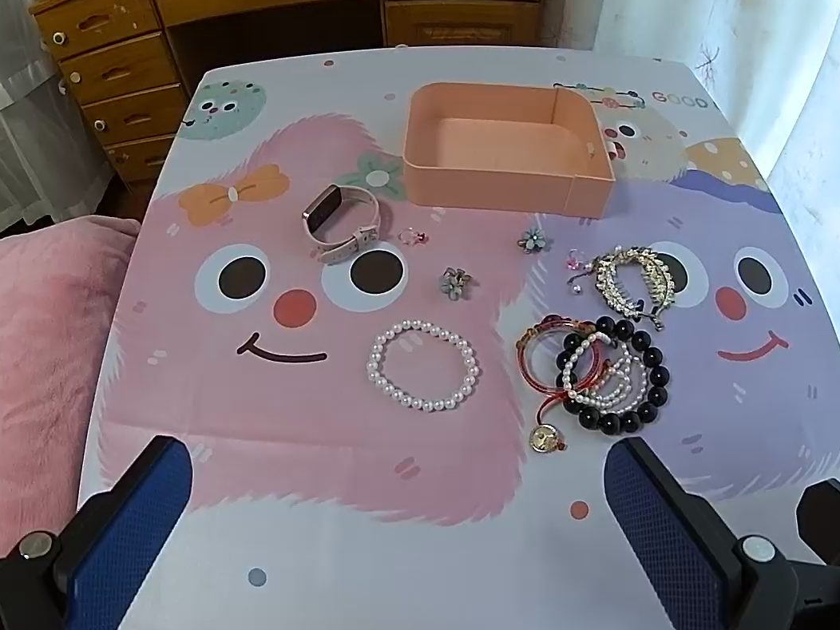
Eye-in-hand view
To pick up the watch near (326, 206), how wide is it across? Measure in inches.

2.7

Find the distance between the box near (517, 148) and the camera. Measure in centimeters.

45.4

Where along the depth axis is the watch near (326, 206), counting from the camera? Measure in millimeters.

410

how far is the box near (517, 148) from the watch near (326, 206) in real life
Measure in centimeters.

19.5

